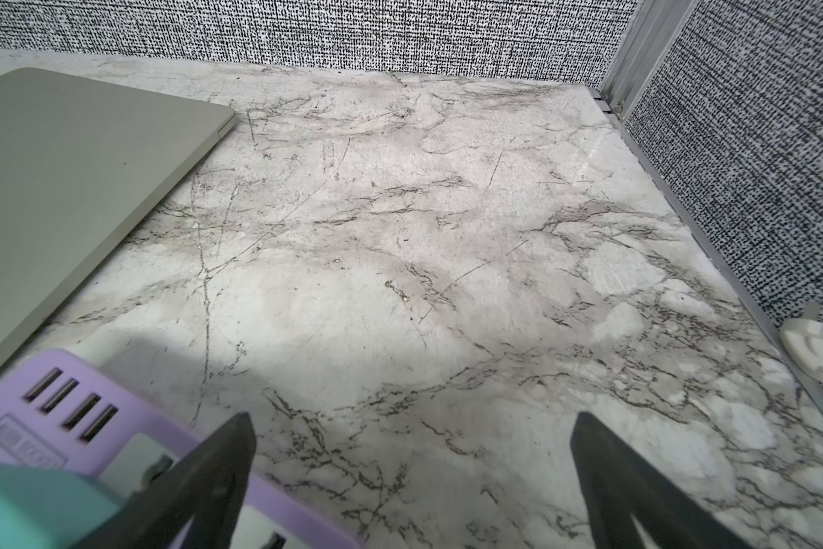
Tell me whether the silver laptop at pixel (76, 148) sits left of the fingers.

Yes

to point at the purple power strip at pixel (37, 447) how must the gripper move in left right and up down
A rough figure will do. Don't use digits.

Left by one hundred forty millimetres, down by twenty-six millimetres

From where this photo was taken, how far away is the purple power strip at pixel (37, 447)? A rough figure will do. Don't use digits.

One hundred twenty millimetres

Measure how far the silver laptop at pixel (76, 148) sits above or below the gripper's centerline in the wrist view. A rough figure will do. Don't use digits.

Up by forty-three millimetres

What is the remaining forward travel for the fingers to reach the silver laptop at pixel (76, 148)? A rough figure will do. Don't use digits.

One hundred eighty-three millimetres

